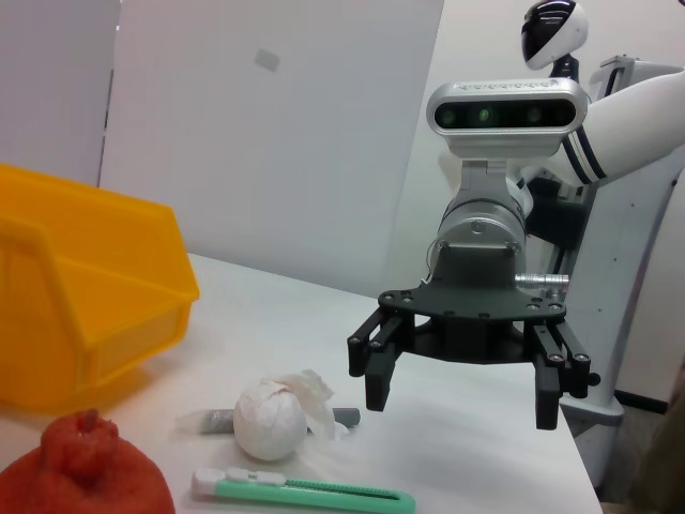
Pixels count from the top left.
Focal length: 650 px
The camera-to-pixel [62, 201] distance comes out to 512mm.
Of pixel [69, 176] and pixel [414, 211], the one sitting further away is pixel [414, 211].
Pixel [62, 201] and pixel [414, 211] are 2268mm apart.
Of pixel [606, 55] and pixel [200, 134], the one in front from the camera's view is pixel [200, 134].
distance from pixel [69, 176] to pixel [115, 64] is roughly 161mm
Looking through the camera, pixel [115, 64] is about 860mm away.
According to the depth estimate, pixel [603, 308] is 1991mm from the camera.
